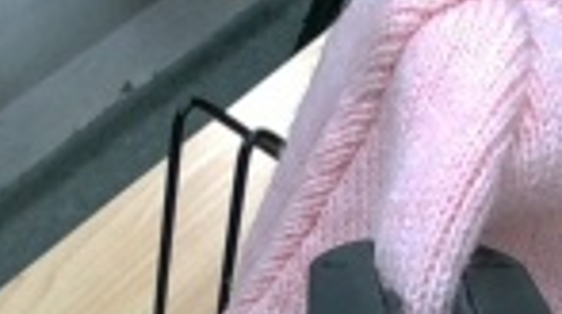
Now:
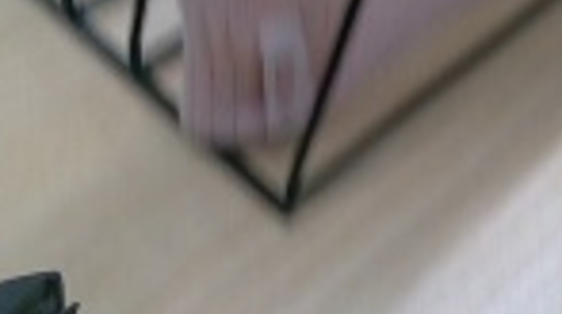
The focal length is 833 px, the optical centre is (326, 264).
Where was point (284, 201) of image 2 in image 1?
out of view
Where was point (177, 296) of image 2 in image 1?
out of view
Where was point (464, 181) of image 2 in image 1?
out of view
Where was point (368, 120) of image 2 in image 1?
out of view
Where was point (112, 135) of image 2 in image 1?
out of view
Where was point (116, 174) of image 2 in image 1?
out of view
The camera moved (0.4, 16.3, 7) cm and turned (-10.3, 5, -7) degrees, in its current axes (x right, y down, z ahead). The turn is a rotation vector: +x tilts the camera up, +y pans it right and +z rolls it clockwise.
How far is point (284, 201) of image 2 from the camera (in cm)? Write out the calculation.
Same point in image 1: out of view, so can't triangulate
Estimated depth ≈ 20.7 cm
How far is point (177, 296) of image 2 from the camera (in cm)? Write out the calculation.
Same point in image 1: out of view, so can't triangulate
Estimated depth ≈ 19.6 cm
